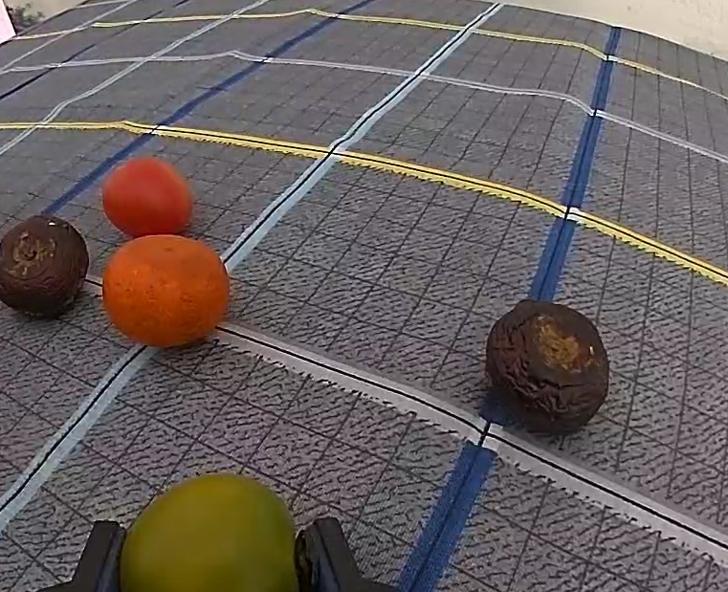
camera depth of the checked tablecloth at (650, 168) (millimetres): 249
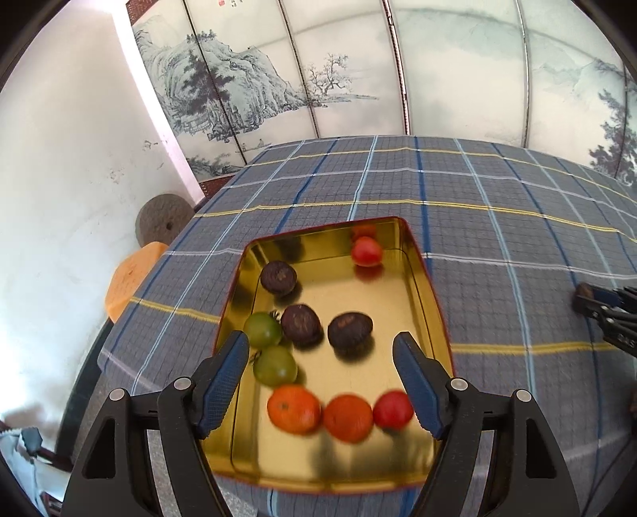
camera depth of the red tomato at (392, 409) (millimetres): 143
